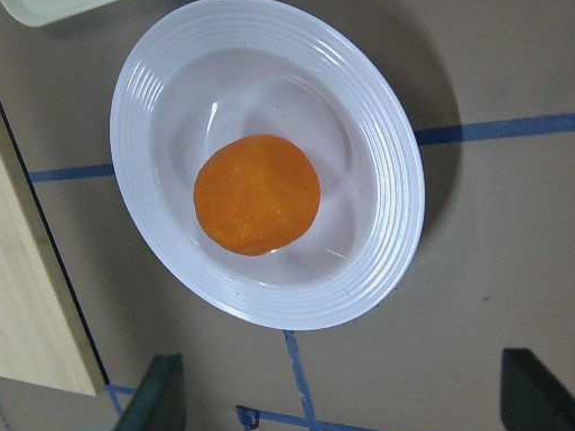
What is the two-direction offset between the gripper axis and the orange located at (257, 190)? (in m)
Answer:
0.036 left; 0.034 up
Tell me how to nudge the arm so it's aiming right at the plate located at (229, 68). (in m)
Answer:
0.057 left; 0.105 up
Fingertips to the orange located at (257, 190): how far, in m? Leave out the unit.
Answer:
0.141
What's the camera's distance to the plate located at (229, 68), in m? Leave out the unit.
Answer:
0.323
